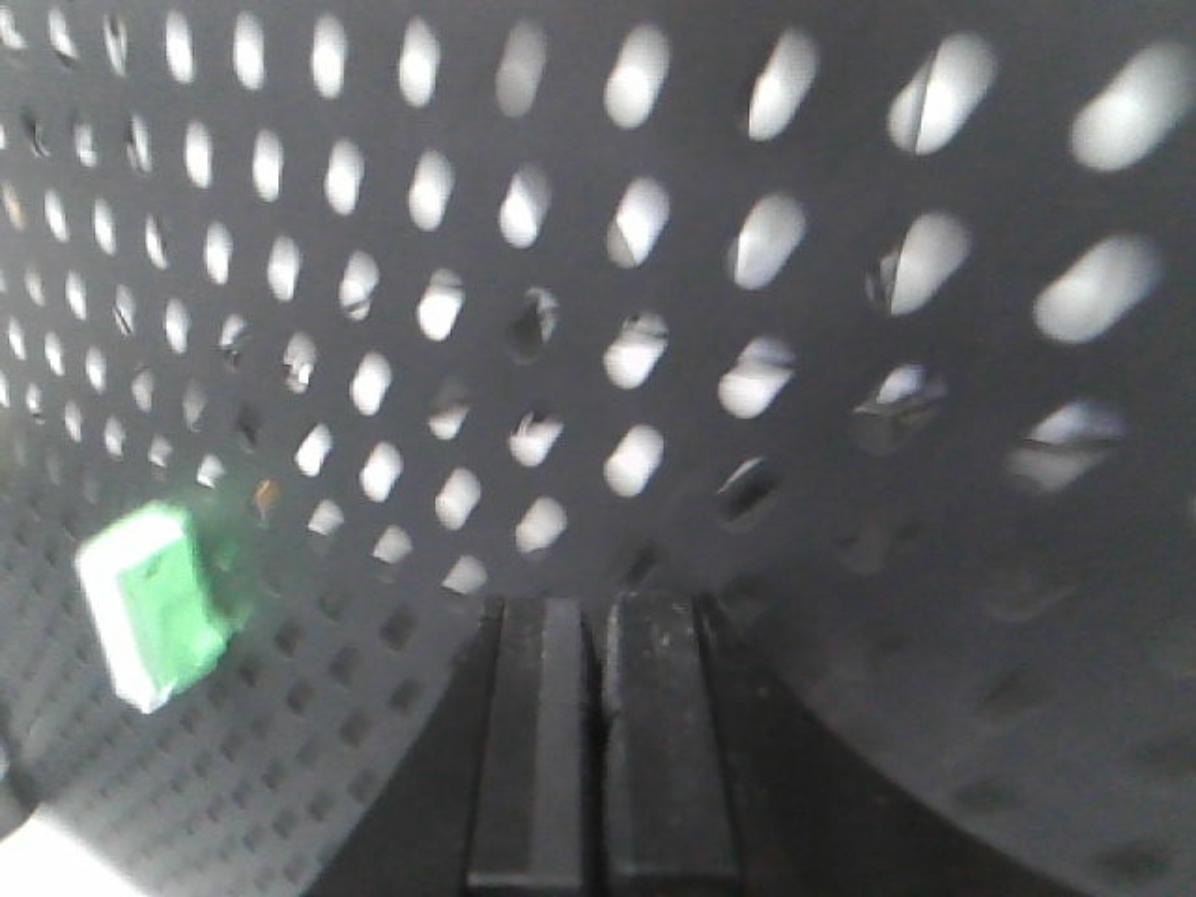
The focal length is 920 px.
(1) The green-and-white switch length?
Solution: 1.5 inches
